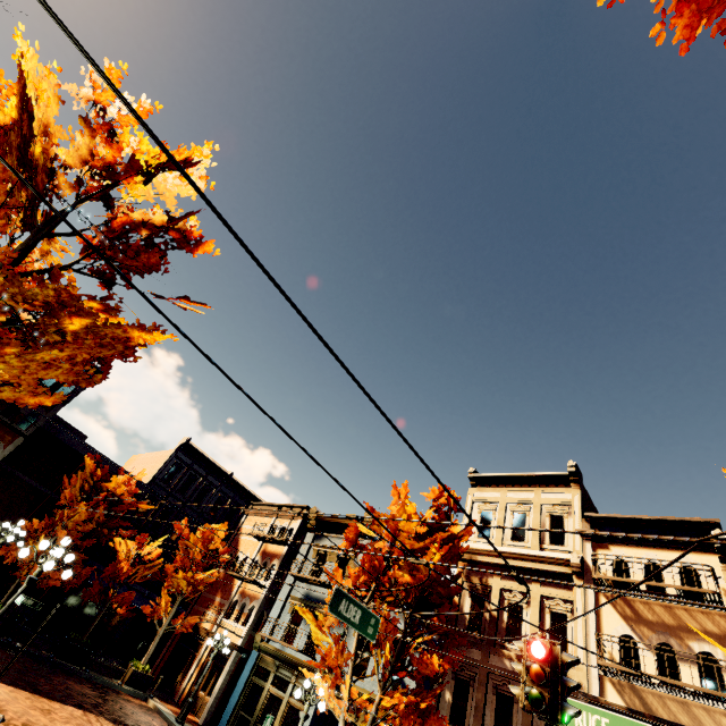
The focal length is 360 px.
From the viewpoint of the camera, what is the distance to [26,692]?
38.9 ft

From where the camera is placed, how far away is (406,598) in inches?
575

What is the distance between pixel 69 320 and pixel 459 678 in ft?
56.5

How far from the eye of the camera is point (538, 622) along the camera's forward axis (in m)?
13.8

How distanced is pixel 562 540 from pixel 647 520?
3.20m

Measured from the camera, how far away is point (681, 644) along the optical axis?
11258 millimetres

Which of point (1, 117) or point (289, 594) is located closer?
point (1, 117)

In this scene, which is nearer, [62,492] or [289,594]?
[62,492]

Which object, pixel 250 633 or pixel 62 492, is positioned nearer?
pixel 62 492

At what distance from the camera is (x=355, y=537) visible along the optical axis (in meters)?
13.9

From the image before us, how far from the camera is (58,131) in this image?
576 cm

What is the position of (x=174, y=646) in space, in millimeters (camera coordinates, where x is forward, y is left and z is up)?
(23891, 12431, -18627)

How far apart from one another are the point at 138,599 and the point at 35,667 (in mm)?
11777

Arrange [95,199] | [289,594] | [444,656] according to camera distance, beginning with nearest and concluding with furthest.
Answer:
[95,199], [444,656], [289,594]

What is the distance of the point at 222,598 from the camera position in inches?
965

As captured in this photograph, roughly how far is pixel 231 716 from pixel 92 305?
21.5 metres

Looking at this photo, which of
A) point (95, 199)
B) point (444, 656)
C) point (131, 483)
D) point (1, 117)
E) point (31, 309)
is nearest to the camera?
point (1, 117)

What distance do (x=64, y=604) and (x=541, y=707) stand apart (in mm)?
30216

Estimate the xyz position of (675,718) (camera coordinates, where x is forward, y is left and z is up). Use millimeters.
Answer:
(10320, -8885, -10111)

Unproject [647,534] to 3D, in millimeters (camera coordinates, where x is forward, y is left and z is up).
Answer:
(13703, -10727, -6488)

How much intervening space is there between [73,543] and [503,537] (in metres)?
20.7

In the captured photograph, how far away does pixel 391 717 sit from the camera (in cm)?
1192

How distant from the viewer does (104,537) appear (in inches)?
751
